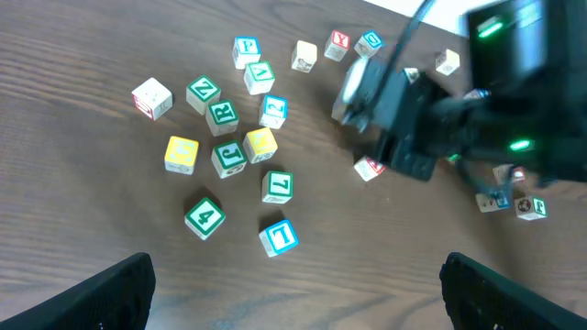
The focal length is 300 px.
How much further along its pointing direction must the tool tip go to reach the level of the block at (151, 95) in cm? 26.3
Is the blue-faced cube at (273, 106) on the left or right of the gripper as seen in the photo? left
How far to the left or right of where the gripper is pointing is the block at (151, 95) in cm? left by 16.2
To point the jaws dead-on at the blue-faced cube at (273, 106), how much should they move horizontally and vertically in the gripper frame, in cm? left by 2.8 and down by 2.8
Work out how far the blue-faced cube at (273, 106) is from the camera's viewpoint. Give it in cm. 38.2
